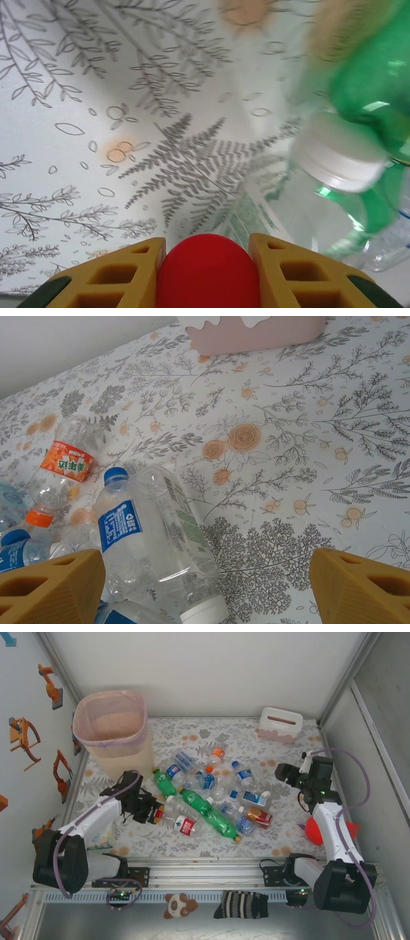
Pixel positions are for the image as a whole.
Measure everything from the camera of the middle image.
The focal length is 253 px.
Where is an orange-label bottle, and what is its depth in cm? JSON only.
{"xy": [64, 460], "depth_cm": 33.4}
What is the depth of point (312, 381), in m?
0.302
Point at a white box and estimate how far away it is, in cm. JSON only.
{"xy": [255, 329], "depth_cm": 31.4}
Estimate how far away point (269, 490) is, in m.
0.271
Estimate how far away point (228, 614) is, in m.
0.214
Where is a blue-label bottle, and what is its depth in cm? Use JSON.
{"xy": [120, 526], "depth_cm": 25.2}
